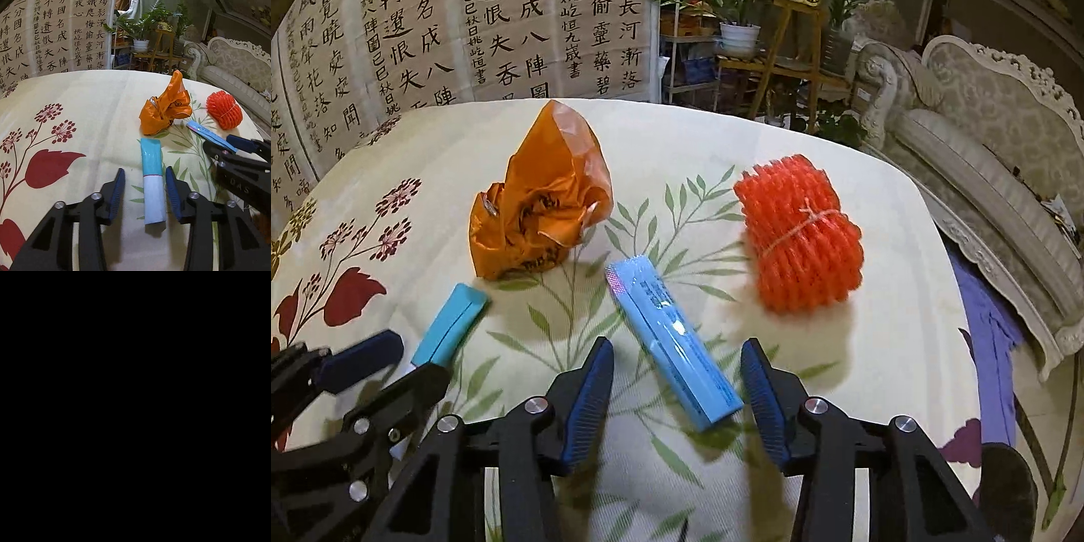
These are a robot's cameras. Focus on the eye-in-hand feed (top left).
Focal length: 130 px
The blue packet mid-tabletop at [152, 160] or the surface at [91, 129]: which one is nearer the camera?

The blue packet mid-tabletop at [152, 160] is nearer.

is the surface at [119, 48] nearer to camera compared to the surface at [48, 103]
Write 1 for yes and 0 for no.

0

For this image, is the camera closer to the surface at [114, 74] or not, when compared with the surface at [63, 215]? Write 1 for yes and 0 for no.

0

Tell me the distance from the viewpoint to the surface at [93, 139].

Somewhere near 153 millimeters.

